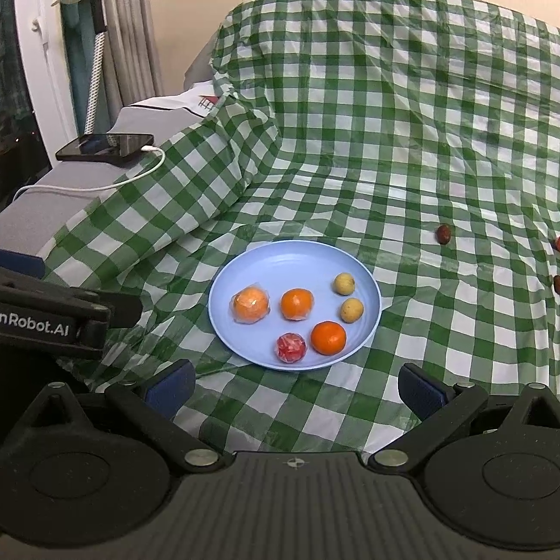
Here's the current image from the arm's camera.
If a laser dot intended for the phone at pixel (x=106, y=147) fell on the wrapped red fruit at pixel (x=291, y=347), would the dot be off to the right or left of where it should be? Answer: right
Would sliding the wrapped red fruit at pixel (x=291, y=347) rightward in the image start closing the horizontal gap to the phone at pixel (x=106, y=147)? Answer: no
